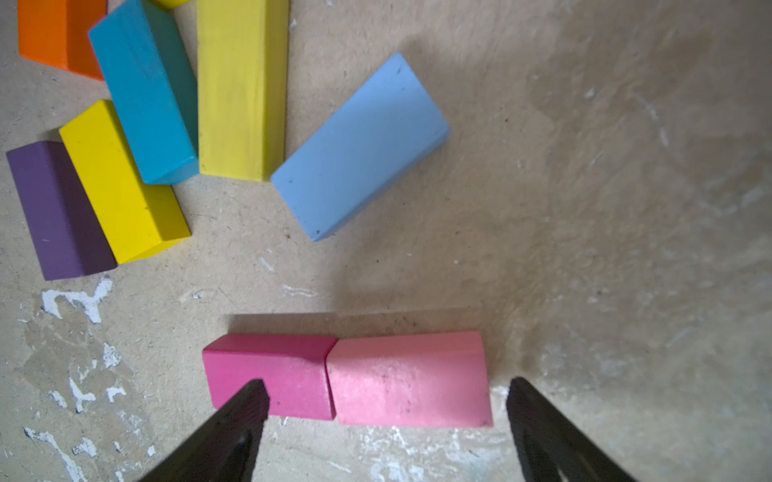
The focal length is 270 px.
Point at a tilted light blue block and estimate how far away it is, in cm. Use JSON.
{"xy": [359, 146], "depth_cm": 9.3}
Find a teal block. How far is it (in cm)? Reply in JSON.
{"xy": [144, 92], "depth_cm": 10.7}
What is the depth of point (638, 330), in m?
0.095
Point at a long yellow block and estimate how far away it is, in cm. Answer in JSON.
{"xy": [241, 88], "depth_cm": 9.9}
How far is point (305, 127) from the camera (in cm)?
11.1
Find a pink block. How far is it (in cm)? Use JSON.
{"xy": [411, 378], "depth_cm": 10.0}
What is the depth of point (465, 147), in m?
0.098
